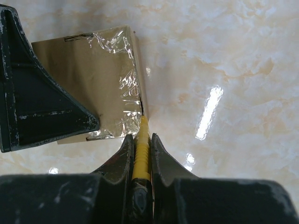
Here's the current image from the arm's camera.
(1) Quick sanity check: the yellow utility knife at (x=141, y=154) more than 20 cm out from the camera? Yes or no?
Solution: no
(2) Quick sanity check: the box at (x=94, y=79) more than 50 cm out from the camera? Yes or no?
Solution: no
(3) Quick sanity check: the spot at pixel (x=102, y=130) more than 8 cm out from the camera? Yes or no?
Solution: yes
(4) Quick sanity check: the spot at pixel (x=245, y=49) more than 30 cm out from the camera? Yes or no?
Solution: no
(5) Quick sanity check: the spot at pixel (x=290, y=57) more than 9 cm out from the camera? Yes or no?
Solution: yes
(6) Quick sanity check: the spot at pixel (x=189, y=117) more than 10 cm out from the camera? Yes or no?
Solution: yes
